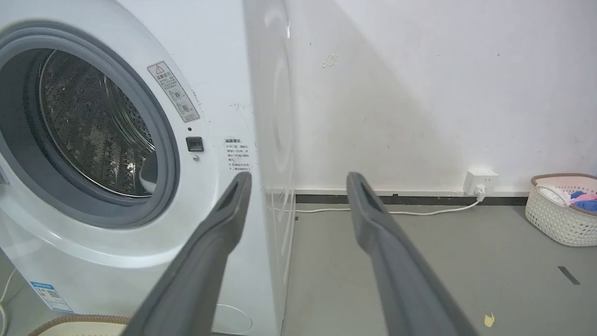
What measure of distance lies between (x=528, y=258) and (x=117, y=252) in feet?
3.568

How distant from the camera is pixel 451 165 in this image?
0.866 metres

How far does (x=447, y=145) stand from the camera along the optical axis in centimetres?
83.3

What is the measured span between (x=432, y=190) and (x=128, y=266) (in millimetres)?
966

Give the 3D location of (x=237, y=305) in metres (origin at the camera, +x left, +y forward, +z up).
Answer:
(0.123, 0.469, -0.274)

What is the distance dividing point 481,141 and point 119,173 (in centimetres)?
110.4

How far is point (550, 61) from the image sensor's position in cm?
69.5

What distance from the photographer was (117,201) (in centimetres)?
48.7

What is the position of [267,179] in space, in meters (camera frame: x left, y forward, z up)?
(0.048, 0.355, -0.016)

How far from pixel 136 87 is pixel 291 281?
0.602m

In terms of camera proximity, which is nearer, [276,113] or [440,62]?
[276,113]

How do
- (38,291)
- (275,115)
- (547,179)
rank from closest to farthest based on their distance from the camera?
(275,115) → (38,291) → (547,179)

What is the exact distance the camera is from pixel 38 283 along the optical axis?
1.675 feet

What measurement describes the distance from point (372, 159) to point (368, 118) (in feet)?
0.515

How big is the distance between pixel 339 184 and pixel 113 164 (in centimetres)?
72.1

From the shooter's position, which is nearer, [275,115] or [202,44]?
[202,44]

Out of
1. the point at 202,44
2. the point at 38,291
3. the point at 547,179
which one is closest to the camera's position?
the point at 202,44

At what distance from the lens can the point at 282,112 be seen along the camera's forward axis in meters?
0.523

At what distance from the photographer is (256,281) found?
1.407ft

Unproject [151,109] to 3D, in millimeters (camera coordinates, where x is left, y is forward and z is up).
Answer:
(200, 313, 80)

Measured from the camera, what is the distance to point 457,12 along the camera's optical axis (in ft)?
2.161

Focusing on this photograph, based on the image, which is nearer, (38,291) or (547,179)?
(38,291)

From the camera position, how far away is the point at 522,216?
0.860m
